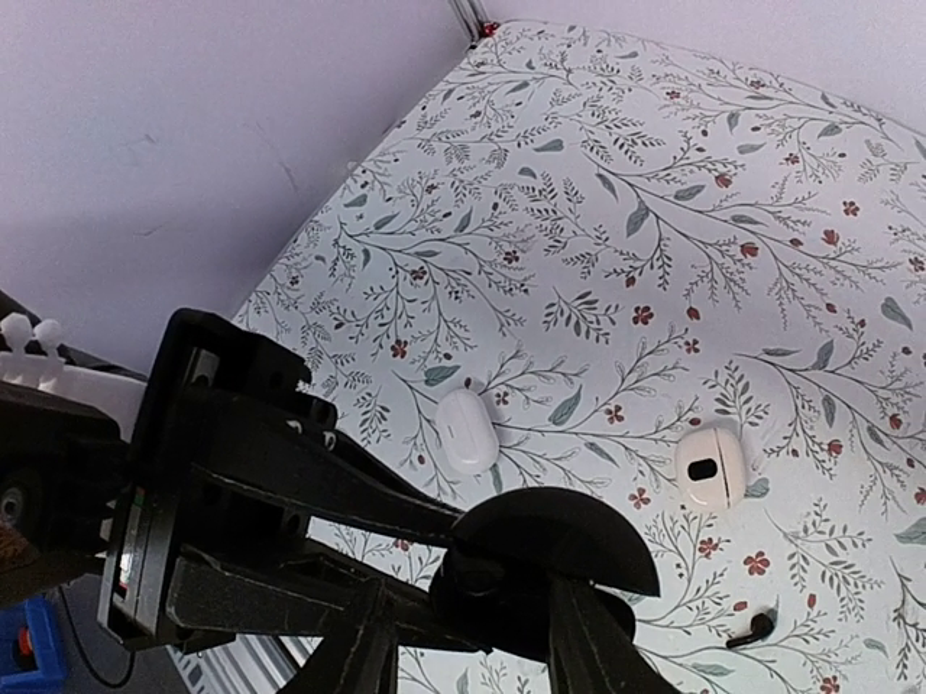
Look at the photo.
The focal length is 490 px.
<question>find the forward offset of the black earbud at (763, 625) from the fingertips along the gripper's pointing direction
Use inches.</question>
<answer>2.9 in</answer>
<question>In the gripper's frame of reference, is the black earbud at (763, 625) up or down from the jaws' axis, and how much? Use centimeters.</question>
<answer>17.1 cm down</answer>
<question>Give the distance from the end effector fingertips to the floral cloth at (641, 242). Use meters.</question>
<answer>0.349 m</answer>
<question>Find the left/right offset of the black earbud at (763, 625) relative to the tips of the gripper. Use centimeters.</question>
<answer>18.5 cm to the right</answer>
